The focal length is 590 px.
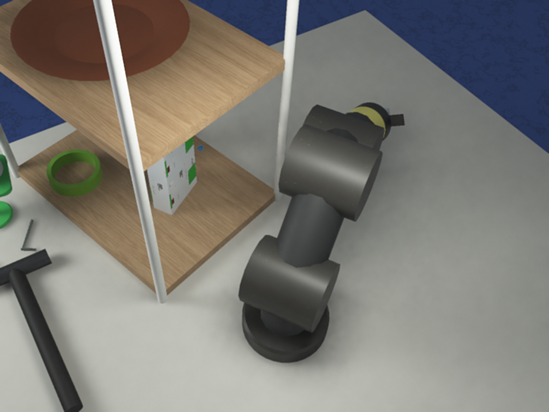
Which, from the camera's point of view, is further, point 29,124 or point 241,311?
point 29,124

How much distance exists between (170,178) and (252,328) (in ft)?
0.902

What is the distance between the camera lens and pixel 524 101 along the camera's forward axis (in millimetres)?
2519

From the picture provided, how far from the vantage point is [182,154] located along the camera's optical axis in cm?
96.1

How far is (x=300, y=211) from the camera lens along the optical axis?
0.775 metres

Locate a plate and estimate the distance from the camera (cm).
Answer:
(77, 41), 82.2 cm

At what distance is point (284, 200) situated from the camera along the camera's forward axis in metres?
1.069

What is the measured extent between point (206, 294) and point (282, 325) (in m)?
0.158

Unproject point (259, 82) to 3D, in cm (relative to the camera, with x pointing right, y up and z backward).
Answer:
(-2.0, 16.8, -80.3)

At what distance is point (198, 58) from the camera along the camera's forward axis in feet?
2.684

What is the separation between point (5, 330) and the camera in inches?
34.90

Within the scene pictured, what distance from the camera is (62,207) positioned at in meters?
1.013

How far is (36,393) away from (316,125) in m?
0.552

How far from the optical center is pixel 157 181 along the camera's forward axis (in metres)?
0.957

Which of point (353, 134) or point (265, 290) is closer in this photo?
point (265, 290)

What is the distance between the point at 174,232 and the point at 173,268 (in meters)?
0.072

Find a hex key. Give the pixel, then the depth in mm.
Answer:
(26, 239), 985 mm

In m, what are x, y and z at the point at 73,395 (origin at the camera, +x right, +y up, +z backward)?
(-0.275, -0.258, -0.807)

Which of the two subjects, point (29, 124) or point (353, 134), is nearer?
point (353, 134)
